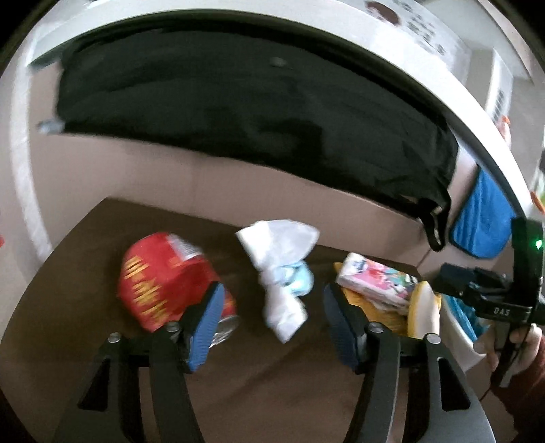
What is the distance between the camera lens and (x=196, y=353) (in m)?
0.07

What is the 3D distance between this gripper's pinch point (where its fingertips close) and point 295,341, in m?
0.09

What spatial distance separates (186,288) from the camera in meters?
0.15

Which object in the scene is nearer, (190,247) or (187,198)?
(190,247)

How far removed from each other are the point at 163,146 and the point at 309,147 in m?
0.19

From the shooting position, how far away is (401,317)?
237 mm

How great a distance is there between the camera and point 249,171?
26.7 cm

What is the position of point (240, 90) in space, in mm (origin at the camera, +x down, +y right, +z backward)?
(-152, -35, -189)

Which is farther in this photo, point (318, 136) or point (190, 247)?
point (318, 136)

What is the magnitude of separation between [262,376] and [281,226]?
0.16 m

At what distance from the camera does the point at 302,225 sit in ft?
0.77

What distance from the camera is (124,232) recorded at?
225mm

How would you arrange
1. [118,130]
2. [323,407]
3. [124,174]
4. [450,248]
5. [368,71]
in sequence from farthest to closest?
[450,248] → [124,174] → [118,130] → [368,71] → [323,407]

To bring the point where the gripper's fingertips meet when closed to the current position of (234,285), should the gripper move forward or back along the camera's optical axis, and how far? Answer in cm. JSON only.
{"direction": "forward", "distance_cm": 8.9}

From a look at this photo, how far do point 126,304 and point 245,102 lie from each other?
22.8 cm

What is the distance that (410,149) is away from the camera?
228 mm

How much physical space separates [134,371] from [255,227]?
19.9cm

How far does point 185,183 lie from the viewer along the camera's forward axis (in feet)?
0.90

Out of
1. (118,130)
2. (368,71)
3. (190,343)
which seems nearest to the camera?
(190,343)

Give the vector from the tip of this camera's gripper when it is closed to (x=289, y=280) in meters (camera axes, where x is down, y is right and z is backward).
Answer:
(0.016, 0.016, -0.076)

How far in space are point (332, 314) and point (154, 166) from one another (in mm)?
290

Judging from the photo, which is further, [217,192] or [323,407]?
[217,192]

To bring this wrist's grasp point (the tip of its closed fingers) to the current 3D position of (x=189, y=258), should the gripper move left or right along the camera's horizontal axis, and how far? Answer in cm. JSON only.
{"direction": "left", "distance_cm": 7.2}

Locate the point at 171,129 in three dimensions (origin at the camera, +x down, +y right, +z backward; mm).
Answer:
(-122, -123, -213)

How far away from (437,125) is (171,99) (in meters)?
0.36

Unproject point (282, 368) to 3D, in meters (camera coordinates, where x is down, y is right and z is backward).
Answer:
(0.123, 0.009, -0.157)

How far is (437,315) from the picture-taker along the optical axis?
0.21 metres
